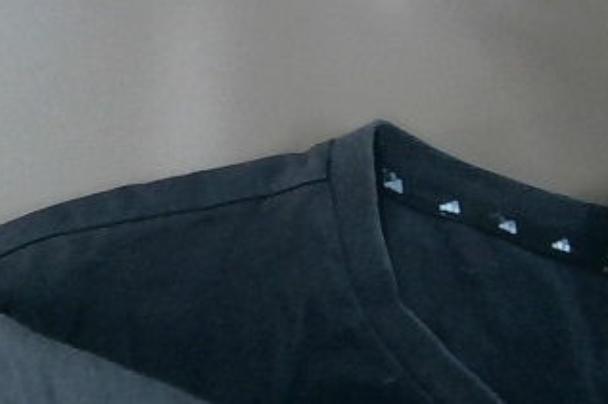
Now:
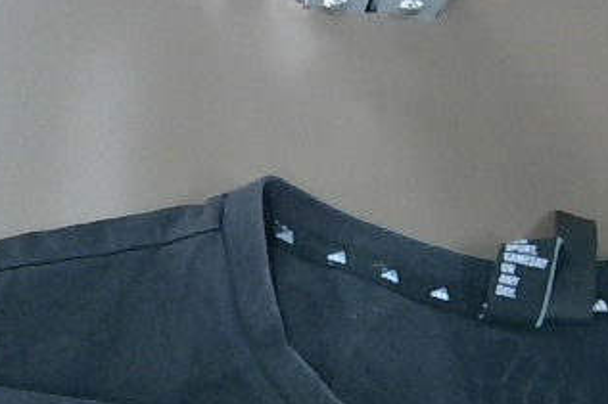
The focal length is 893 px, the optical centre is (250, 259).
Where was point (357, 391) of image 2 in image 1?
[479, 352]
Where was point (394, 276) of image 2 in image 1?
[512, 227]
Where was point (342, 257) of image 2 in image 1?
[455, 207]
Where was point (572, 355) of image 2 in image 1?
out of view
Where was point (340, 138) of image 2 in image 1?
[448, 76]
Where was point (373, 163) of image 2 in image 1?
[484, 103]
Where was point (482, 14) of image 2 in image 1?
out of view
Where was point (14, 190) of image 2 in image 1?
[105, 139]
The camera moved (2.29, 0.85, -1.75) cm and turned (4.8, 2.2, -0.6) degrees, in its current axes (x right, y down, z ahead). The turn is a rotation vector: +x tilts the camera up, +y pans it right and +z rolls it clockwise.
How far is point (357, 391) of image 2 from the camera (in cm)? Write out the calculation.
In image 1: (479, 352)
Lens distortion: small
Corrected for the turn = (479, 352) rotated by (-4.8, -2.2, 0.6) degrees = (444, 430)
Parallax in x = 444 - 357 = 87 px
Pixels from centre = 444 - 250 = 194 px
Depth = (focal length * move right - pixels from centre * move ahead) / parallax = (893 * 2.29 - 194 * (-1.75)) / 87 = (2044.97 - (-339.5)) / 87 = 2384.47 / 87 = 27.4 cm
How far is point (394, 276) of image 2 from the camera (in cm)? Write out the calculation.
In image 1: (512, 227)
Lens distortion: small
Corrected for the turn = (512, 227) rotated by (-4.8, -2.2, 0.6) degrees = (475, 304)
Parallax in x = 475 - 394 = 81 px
Pixels from centre = 475 - 250 = 225 px
Depth = (focal length * move right - pixels from centre * move ahead) / parallax = (893 * 2.29 - 225 * (-1.75)) / 81 = (2044.97 - (-393.75)) / 81 = 2438.72 / 81 = 30.1 cm
